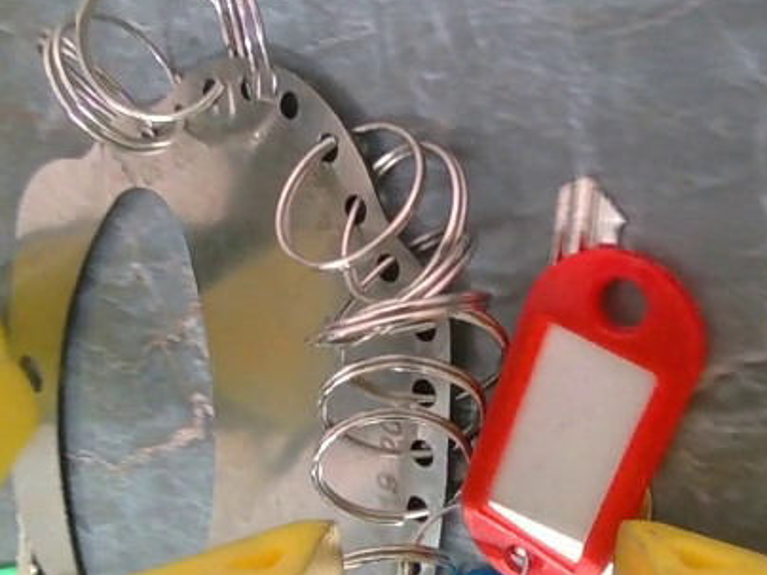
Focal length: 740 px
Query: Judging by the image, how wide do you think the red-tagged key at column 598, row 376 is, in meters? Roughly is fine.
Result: 0.02 meters
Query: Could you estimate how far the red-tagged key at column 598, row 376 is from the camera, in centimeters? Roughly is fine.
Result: 9 centimeters
